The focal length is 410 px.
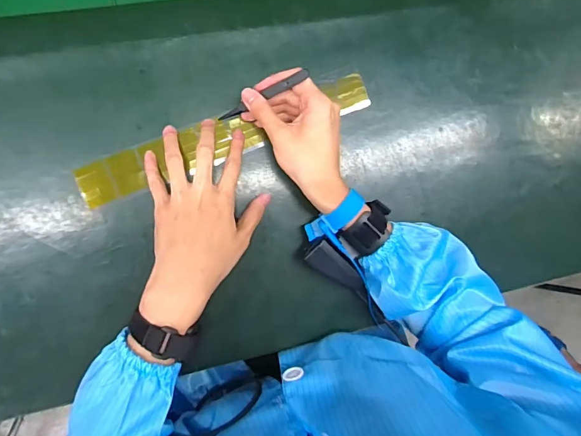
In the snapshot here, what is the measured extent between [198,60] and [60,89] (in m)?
0.14

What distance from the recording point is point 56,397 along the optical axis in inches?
17.07

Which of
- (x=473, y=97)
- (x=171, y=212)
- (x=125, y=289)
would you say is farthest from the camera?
(x=473, y=97)

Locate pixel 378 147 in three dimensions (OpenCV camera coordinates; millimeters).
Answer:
(103, -82, 463)

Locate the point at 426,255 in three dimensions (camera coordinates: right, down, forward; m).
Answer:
(0.136, 0.037, 0.405)

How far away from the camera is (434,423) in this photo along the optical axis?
29.4cm

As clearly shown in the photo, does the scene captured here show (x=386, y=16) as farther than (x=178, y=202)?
Yes

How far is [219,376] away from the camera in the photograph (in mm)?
531

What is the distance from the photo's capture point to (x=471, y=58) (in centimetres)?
47.0

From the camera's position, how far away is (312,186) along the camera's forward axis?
0.40m

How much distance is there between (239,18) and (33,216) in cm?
29.3

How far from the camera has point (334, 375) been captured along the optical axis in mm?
384

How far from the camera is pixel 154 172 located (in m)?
0.42

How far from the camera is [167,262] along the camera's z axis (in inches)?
14.56

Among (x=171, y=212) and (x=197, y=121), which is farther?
(x=197, y=121)

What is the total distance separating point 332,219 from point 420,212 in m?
0.12

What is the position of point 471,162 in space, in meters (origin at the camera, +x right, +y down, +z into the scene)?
(0.219, -0.068, 0.478)

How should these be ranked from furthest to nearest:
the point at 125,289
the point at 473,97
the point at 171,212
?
the point at 473,97, the point at 125,289, the point at 171,212

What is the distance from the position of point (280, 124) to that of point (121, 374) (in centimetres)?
26.3

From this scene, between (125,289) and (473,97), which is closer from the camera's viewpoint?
(125,289)

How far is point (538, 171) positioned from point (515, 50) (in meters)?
0.15

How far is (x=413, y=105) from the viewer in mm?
466

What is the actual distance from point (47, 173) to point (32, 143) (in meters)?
0.03
